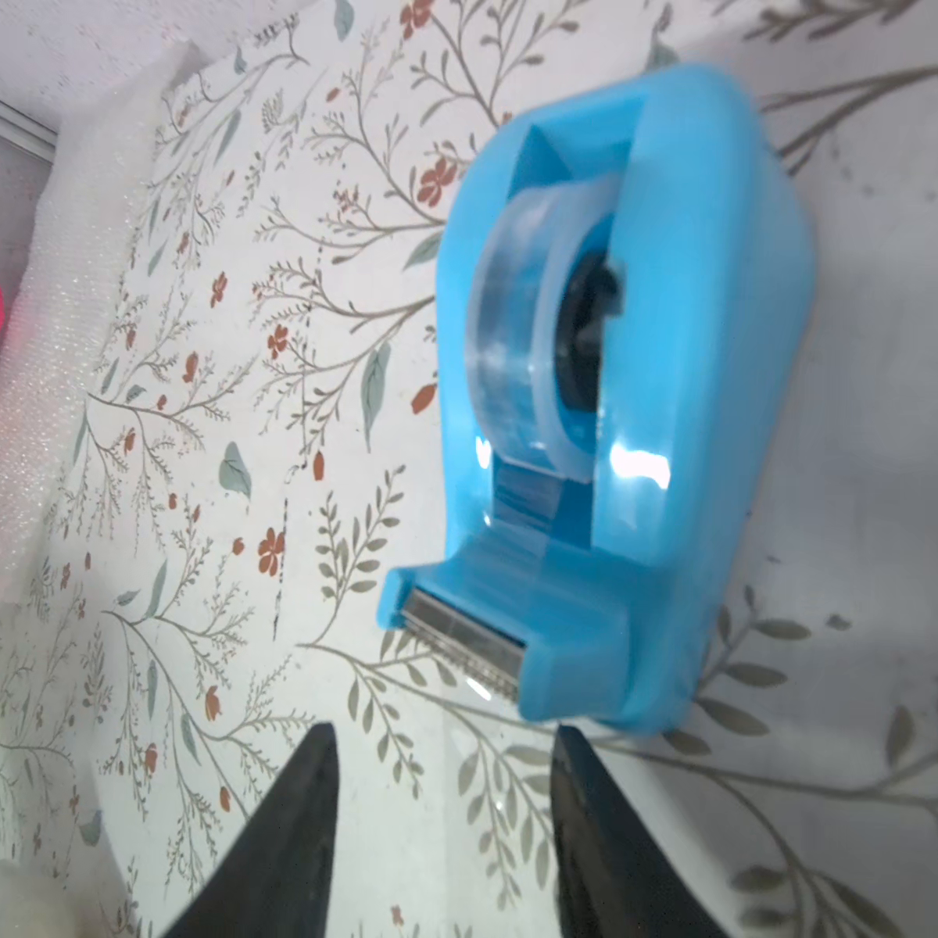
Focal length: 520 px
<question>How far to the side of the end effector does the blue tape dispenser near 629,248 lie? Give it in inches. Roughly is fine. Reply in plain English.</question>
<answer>Measured left/right from the fingertips, the blue tape dispenser near 629,248 sits 1 inch to the right.</answer>
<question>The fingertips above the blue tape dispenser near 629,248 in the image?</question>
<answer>No.</answer>
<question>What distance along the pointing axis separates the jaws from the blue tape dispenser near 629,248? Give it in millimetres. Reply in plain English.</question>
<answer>The axial distance from the jaws to the blue tape dispenser near 629,248 is 16 millimetres.</answer>
